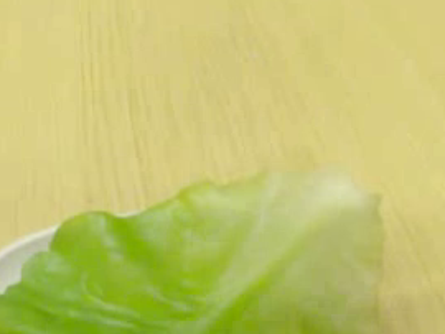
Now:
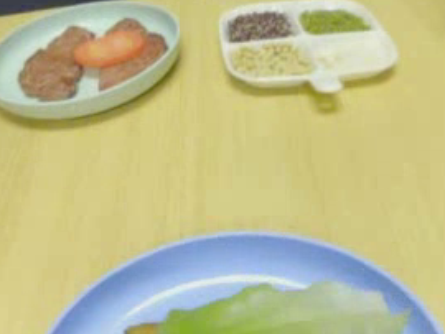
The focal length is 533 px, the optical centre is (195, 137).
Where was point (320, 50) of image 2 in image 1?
out of view
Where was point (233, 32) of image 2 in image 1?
out of view
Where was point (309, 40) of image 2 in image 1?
out of view
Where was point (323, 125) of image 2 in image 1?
out of view
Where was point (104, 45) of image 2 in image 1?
out of view
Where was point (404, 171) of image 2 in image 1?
out of view
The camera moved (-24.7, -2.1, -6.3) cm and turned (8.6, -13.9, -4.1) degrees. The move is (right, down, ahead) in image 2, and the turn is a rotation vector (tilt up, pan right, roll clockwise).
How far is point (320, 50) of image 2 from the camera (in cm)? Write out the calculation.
In image 1: out of view, so can't triangulate
Estimated depth ≈ 49.2 cm
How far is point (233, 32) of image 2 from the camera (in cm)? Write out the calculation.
In image 1: out of view, so can't triangulate
Estimated depth ≈ 53.9 cm
